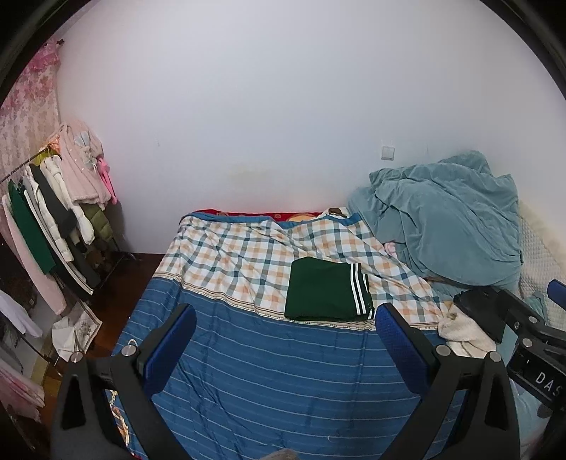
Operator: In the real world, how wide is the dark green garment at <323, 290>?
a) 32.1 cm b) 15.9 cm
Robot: a) 32.1 cm
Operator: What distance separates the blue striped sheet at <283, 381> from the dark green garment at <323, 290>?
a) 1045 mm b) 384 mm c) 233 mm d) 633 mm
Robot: b) 384 mm
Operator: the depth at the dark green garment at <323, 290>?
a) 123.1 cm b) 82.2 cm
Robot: b) 82.2 cm
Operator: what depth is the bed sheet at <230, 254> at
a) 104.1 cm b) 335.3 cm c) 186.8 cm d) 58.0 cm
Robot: a) 104.1 cm
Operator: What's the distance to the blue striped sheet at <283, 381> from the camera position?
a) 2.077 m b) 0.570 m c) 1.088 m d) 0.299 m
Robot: b) 0.570 m
